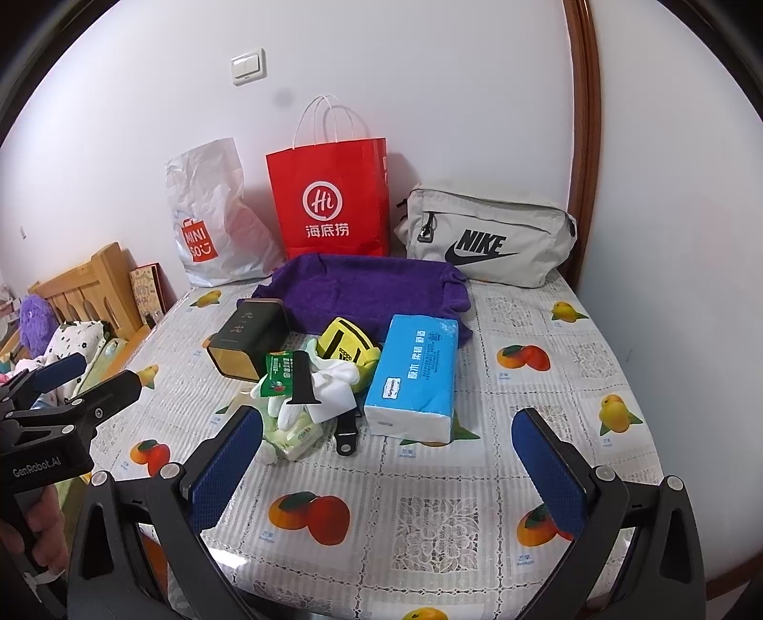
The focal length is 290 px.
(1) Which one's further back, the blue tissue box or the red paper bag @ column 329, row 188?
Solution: red paper bag
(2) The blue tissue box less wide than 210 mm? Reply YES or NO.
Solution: YES
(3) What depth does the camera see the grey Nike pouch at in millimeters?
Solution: 508
